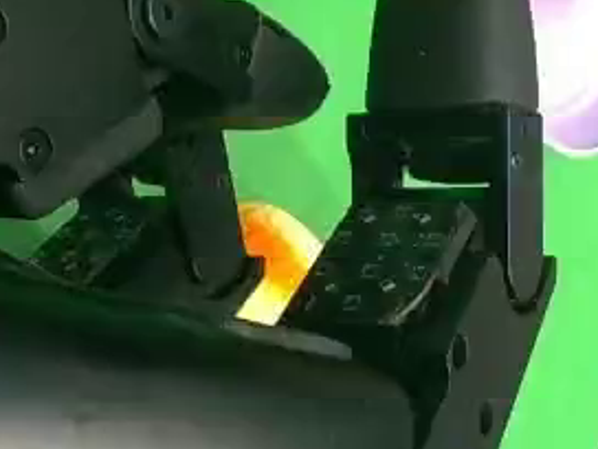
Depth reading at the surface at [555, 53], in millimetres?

about 328mm

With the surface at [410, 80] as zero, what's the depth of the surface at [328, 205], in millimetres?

about 157mm

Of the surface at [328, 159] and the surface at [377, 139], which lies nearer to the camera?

the surface at [377, 139]

